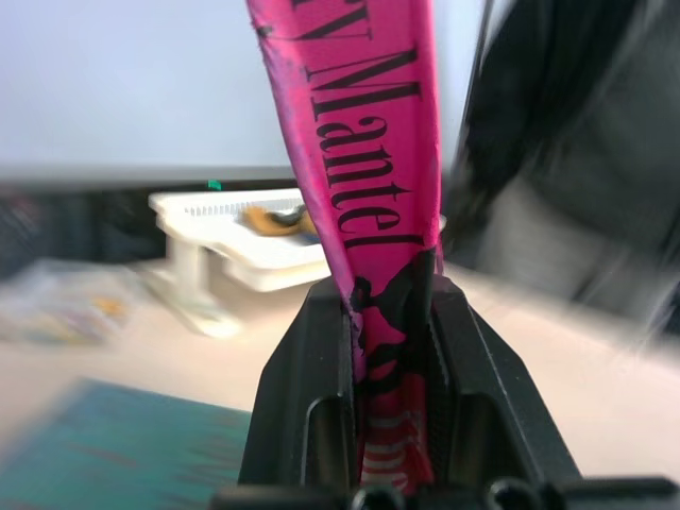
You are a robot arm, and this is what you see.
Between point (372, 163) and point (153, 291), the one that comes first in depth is point (372, 163).
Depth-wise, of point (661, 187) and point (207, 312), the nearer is point (207, 312).
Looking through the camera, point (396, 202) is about 64 mm away.
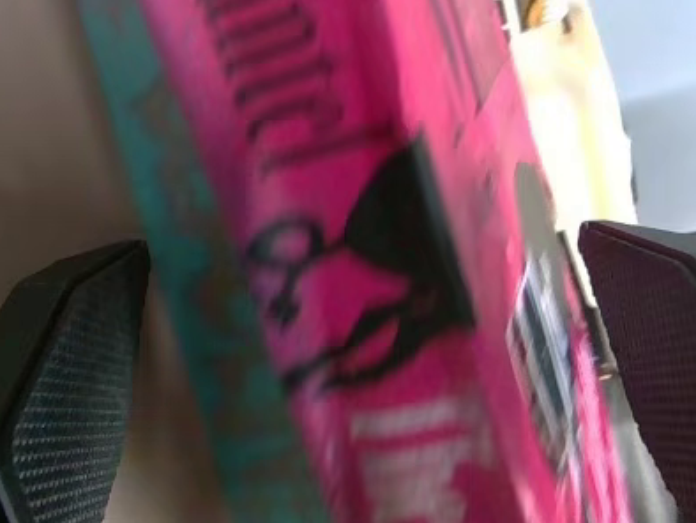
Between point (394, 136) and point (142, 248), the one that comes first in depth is point (394, 136).
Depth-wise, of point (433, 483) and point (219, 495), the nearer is point (433, 483).
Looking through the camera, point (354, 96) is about 75 mm away.
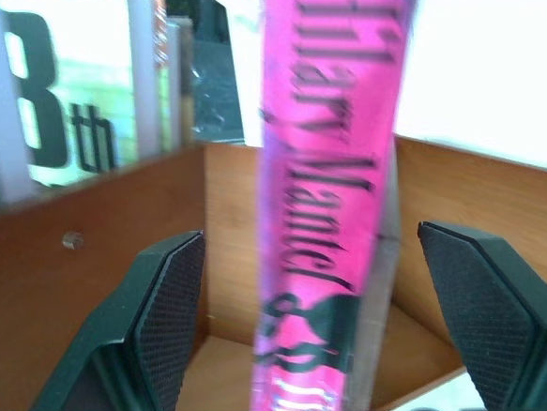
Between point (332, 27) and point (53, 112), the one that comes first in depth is point (332, 27).
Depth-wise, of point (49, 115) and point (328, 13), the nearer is point (328, 13).
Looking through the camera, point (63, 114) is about 196 mm away.
